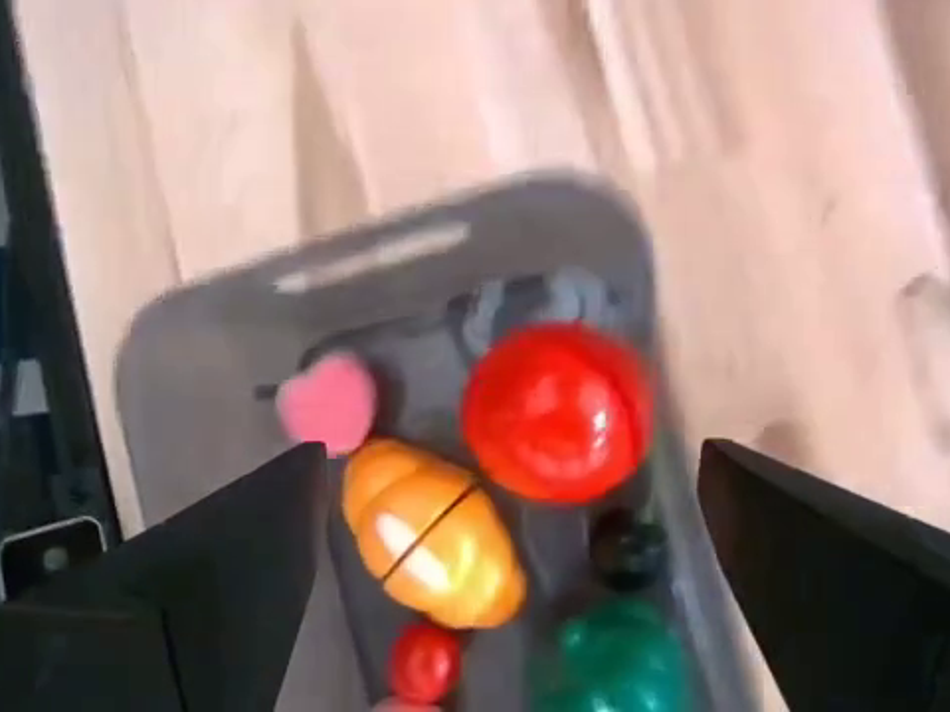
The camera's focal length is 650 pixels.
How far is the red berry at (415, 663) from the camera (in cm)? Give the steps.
Actual span ≈ 2.3 cm
Endpoints: (390, 663), (460, 663)
Span in the image = 460 - 390 = 70 px
Distance from the camera = focal length * actual span / span in the image = 650 * 2.3 / 70 = 21.4 cm
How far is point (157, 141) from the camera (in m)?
0.26
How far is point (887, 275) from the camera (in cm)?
20.6
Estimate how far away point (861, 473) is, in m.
0.21
